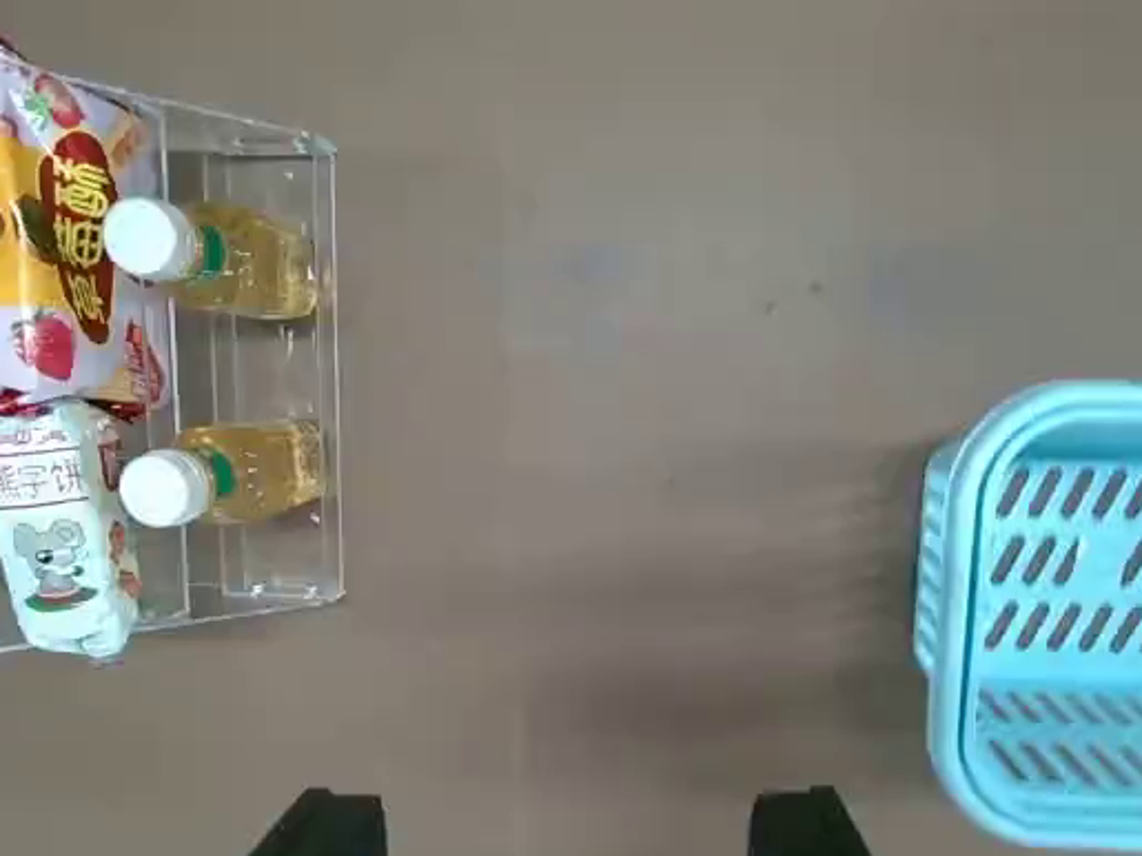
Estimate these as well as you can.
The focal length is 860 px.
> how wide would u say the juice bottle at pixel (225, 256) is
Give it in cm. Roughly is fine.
6 centimeters
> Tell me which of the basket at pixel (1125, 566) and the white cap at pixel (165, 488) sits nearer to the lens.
the white cap
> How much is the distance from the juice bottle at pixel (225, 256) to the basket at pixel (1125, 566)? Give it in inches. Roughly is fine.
24 inches
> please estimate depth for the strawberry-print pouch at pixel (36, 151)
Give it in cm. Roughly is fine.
43 centimeters
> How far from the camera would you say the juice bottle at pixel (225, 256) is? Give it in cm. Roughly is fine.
47 centimeters
